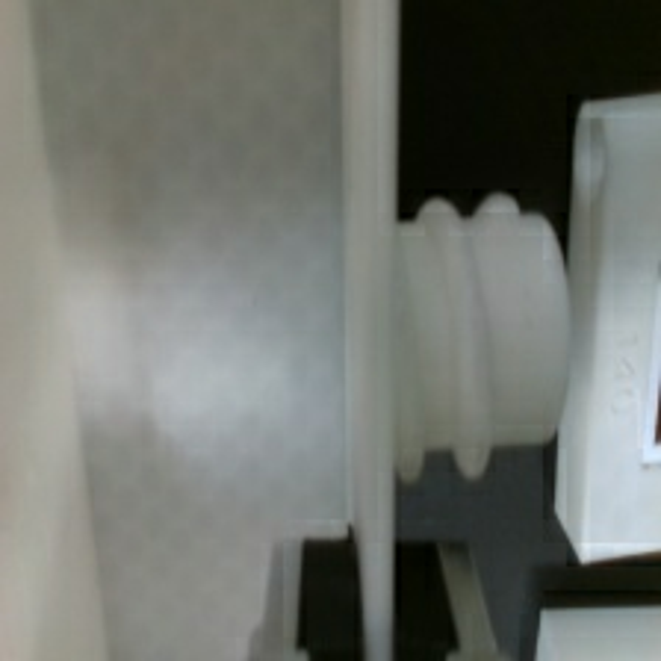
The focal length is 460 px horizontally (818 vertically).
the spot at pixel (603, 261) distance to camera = 0.09 m.
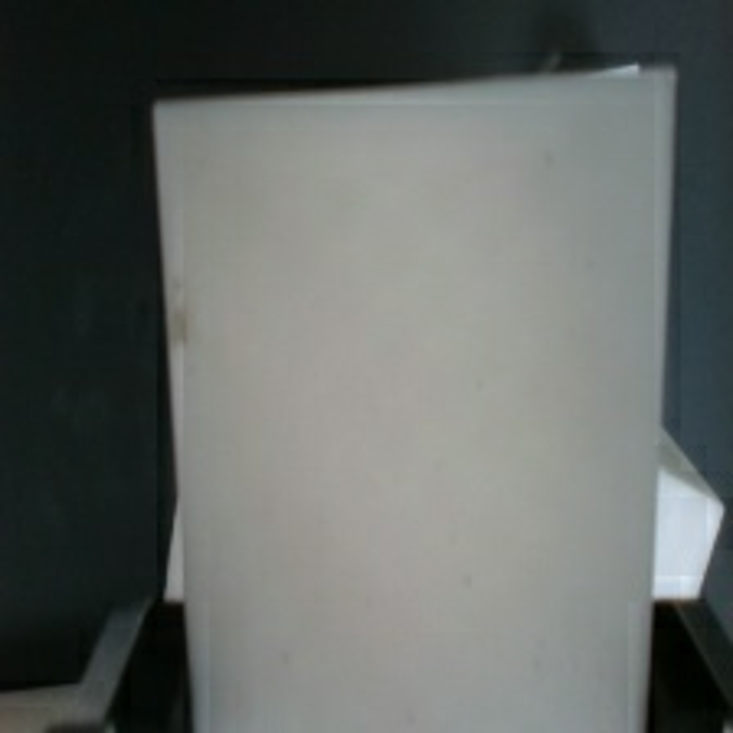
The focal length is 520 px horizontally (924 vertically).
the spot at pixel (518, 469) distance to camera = 0.07 m.
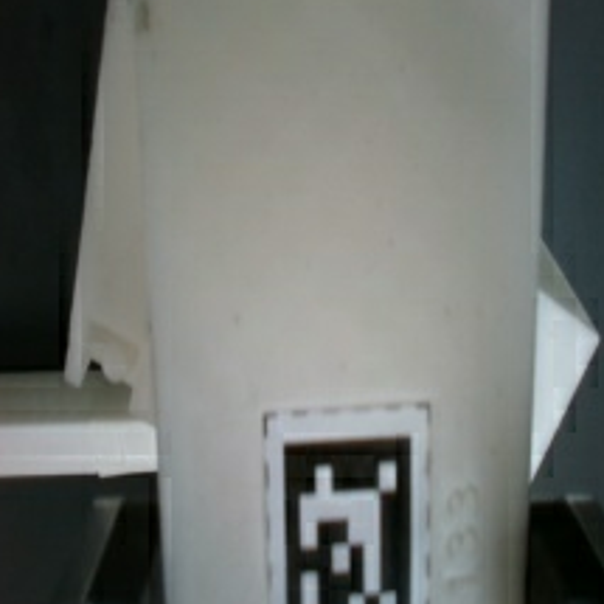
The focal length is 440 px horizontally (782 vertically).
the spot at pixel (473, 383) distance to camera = 0.07 m.
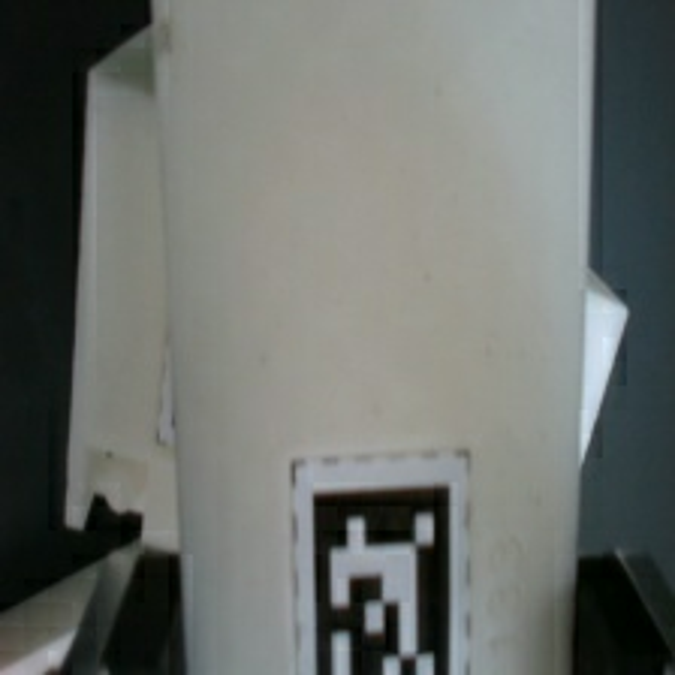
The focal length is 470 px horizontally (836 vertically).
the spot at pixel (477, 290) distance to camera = 0.07 m.
